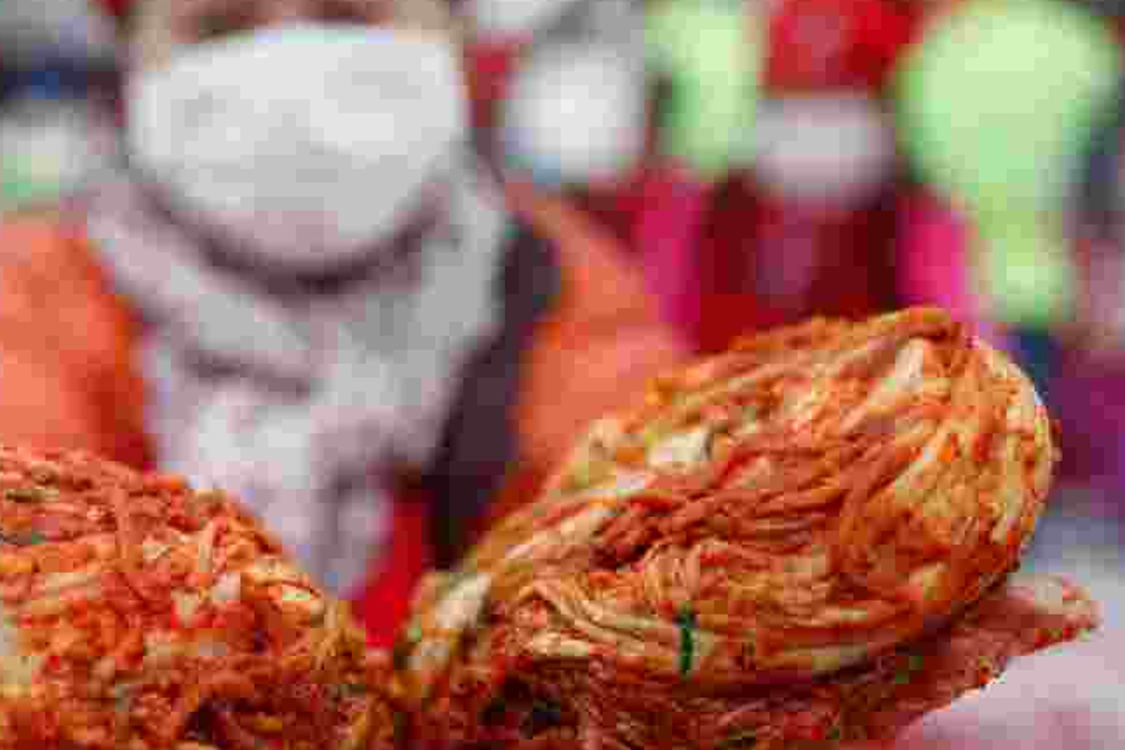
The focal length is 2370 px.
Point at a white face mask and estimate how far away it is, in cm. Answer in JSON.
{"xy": [302, 136], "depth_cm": 118.9}
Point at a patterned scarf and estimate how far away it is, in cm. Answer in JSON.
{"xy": [307, 366], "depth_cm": 122.8}
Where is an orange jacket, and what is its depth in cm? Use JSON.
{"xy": [89, 380], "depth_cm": 121.8}
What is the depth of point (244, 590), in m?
0.931
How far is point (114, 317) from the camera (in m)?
1.246
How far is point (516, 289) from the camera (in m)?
1.268
